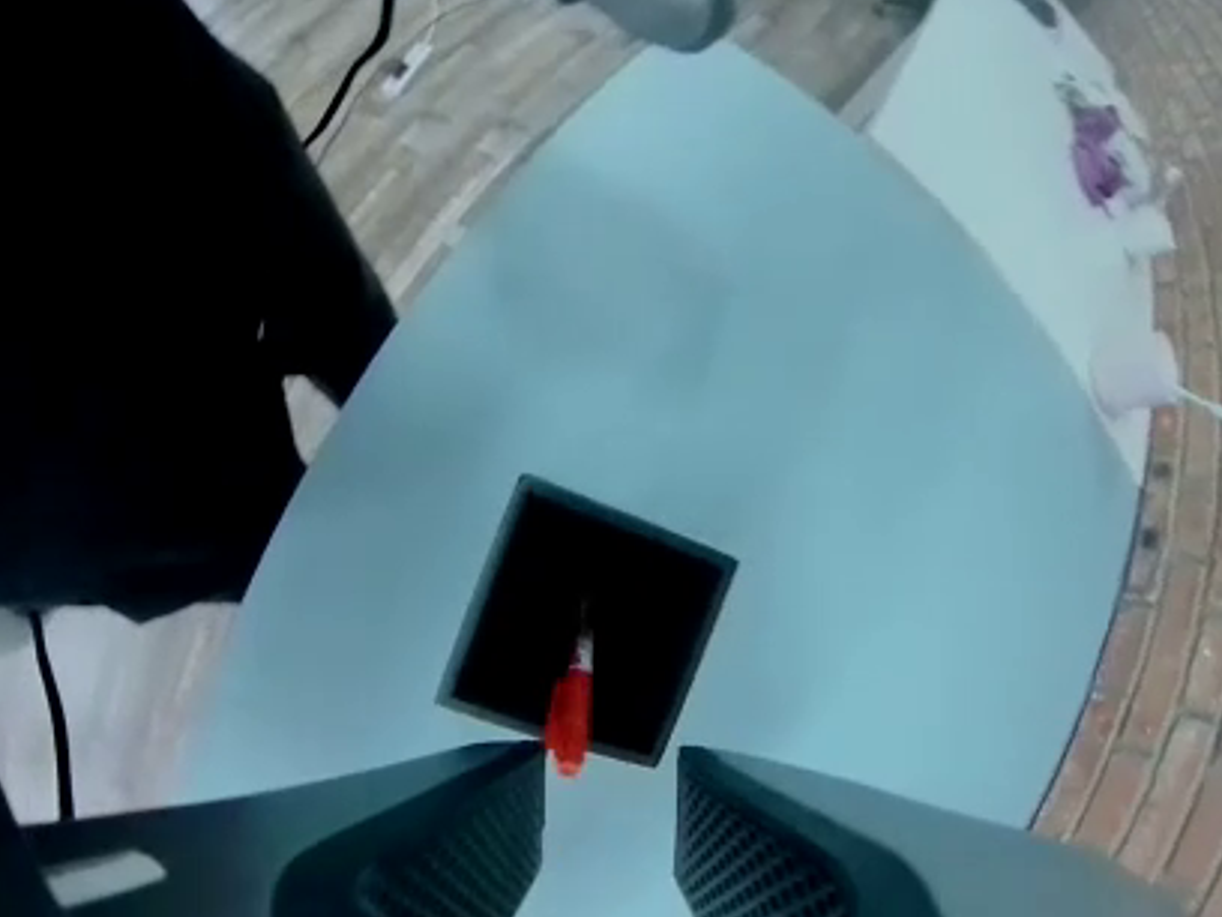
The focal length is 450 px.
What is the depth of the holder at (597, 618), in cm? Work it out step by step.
Physical size ≈ 8.3 cm
Edges: (478, 587), (696, 672)
Size in pixels = √((696 − 478)² + (672 − 587)²) = 234 px
Distance from the camera = focal length × physical size / size in pixels = 450 × 8.3 / 234 = 16.0 cm
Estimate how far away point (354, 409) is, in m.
0.25
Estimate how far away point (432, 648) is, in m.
0.26
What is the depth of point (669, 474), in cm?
28.2
